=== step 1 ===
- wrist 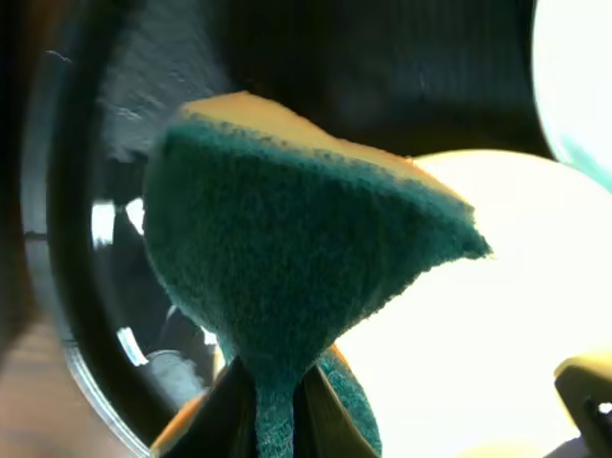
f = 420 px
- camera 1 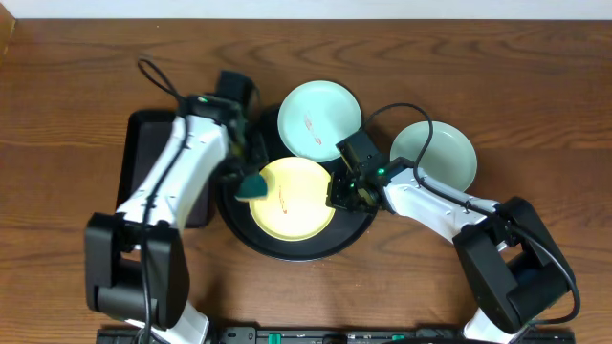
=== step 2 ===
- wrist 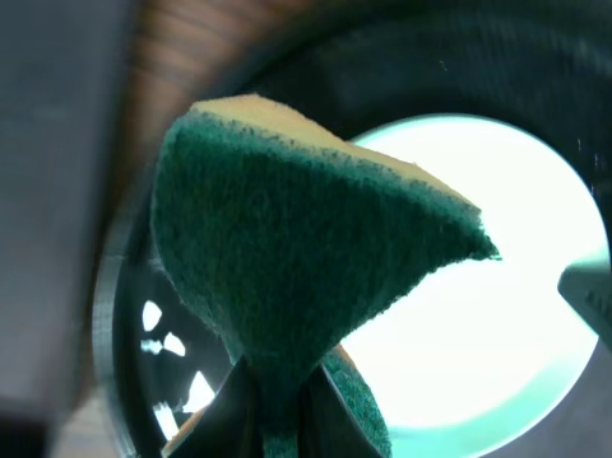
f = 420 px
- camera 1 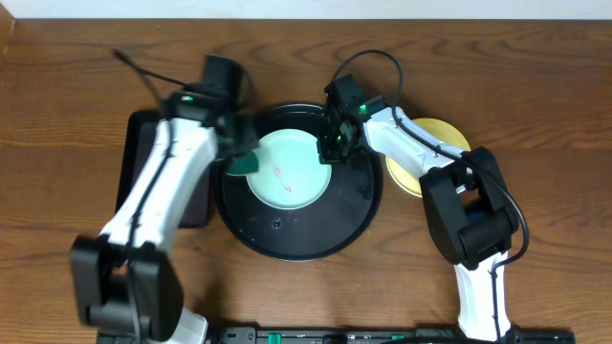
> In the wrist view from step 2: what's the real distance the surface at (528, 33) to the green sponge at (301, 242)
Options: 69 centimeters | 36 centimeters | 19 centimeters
19 centimeters
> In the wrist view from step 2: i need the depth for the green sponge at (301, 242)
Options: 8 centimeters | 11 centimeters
8 centimeters
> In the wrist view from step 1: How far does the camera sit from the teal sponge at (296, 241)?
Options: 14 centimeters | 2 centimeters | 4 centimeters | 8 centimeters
8 centimeters
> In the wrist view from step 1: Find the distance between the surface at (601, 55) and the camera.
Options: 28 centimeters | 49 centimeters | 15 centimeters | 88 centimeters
15 centimeters
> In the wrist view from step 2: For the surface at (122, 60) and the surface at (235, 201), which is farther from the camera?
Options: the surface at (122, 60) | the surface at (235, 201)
the surface at (122, 60)
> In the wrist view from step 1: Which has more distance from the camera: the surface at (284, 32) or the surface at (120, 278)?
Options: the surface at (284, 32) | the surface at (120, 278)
the surface at (120, 278)
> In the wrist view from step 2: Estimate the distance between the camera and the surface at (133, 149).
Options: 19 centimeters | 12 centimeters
19 centimeters
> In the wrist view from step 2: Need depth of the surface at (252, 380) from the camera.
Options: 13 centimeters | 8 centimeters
8 centimeters
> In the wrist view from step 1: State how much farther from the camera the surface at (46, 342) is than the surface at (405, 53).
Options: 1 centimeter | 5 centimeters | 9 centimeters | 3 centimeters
3 centimeters
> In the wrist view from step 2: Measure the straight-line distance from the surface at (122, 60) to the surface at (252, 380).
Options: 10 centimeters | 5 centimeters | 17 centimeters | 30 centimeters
17 centimeters
